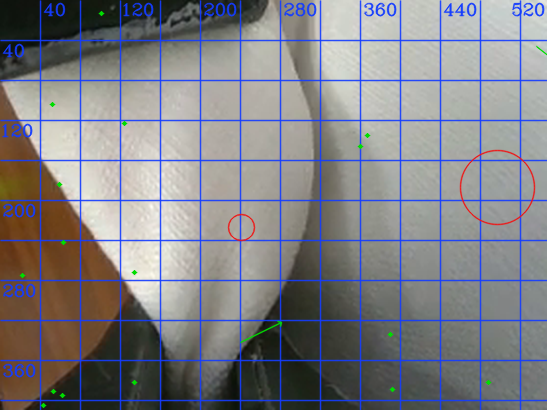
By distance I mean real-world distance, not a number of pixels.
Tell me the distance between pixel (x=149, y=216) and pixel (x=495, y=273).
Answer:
1.9 in.
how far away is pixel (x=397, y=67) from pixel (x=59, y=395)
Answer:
2.5 in.
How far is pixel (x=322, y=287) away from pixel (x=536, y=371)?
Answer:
1.6 in.
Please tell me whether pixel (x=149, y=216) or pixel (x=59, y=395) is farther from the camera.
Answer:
Pixel (x=149, y=216).
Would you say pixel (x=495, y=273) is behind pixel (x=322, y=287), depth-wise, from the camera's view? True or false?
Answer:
False.
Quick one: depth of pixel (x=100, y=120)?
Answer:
4.6 in.
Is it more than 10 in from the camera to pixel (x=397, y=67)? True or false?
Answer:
False.
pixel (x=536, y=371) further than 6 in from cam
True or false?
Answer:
False.
